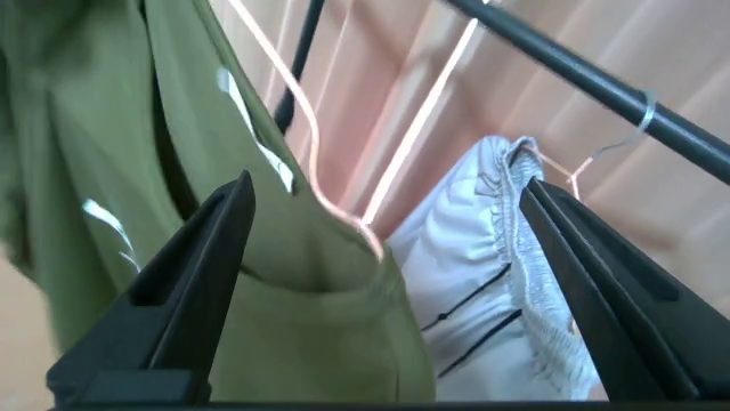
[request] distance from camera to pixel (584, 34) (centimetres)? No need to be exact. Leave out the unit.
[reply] 45
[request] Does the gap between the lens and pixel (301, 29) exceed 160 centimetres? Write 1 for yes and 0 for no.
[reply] 0
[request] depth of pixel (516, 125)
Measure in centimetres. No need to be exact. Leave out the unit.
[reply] 53
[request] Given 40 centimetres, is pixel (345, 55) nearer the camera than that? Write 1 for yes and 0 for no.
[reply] 0
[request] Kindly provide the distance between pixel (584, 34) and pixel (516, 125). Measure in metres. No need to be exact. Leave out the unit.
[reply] 0.13
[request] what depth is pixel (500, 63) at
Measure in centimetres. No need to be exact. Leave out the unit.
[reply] 51
